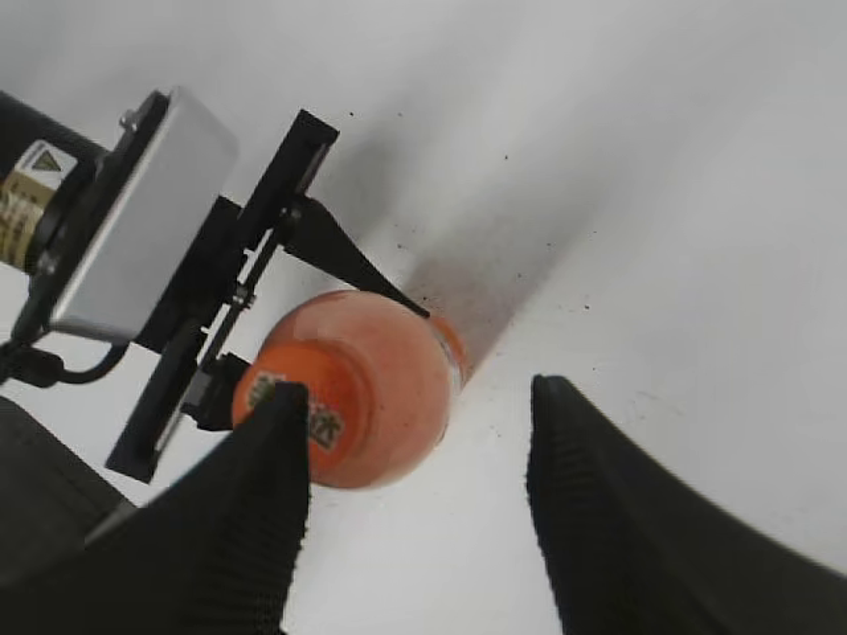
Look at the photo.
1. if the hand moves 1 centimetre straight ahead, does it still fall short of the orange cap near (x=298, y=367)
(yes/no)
Yes
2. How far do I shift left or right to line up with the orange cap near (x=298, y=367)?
Left by 2.6 centimetres
